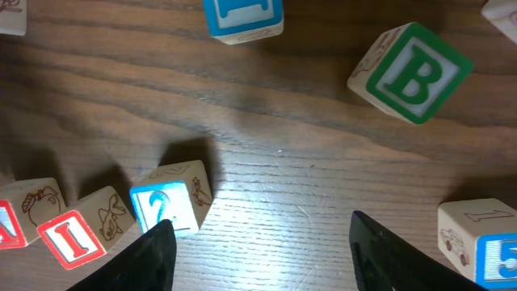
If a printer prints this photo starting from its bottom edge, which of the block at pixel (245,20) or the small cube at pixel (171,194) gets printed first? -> the small cube
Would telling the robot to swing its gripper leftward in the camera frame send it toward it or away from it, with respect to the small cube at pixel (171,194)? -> toward it
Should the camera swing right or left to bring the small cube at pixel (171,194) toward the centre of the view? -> left
